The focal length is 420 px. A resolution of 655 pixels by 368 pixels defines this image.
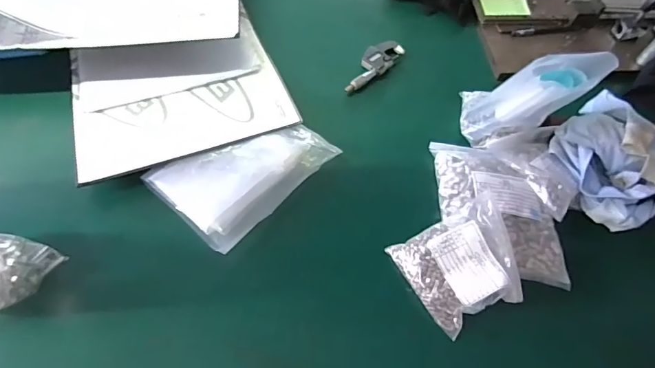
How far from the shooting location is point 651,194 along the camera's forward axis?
0.583 m

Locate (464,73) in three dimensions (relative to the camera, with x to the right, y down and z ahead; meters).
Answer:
(0.264, -0.213, 0.814)

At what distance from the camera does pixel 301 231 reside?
0.617m

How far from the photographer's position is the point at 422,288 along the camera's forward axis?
57.9 centimetres

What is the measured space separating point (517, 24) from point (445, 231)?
53.0cm

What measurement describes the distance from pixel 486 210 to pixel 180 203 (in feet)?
1.401

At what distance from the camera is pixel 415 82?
31.09 inches

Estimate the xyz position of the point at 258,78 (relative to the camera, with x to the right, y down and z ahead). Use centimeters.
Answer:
(-12.2, -18.6, 73.7)

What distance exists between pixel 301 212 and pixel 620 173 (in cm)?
47.1

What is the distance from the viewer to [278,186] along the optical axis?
2.161 ft

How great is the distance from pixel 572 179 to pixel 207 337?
569 mm

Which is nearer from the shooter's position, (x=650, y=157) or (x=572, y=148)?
(x=650, y=157)

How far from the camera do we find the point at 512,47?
846mm

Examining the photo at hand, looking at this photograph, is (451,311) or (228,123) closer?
(451,311)

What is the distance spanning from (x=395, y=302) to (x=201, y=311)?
263 millimetres

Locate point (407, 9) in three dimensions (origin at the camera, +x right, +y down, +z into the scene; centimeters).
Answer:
(17.0, -37.1, 88.9)

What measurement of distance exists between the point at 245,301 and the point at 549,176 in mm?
478

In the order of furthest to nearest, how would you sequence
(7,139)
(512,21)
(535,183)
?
1. (512,21)
2. (7,139)
3. (535,183)

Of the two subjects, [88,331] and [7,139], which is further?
[7,139]

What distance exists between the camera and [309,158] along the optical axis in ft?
2.264

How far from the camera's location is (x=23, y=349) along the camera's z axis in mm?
541

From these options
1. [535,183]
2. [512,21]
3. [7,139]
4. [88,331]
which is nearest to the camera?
[88,331]

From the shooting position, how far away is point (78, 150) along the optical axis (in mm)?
638
